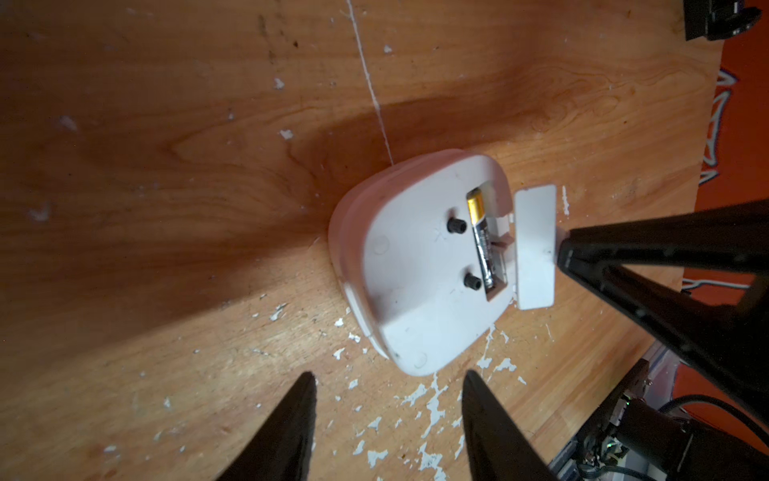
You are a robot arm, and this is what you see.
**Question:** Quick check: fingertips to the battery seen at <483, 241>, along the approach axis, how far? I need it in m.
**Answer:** About 0.054 metres.

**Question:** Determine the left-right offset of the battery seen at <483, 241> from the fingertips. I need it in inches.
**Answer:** Something like 1.8 inches right.

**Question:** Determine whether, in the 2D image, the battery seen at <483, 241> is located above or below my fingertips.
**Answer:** In the 2D image, the battery seen at <483, 241> is above the fingertips.

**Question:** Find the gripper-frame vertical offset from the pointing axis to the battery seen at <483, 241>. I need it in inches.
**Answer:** The gripper should go 1.0 inches up.

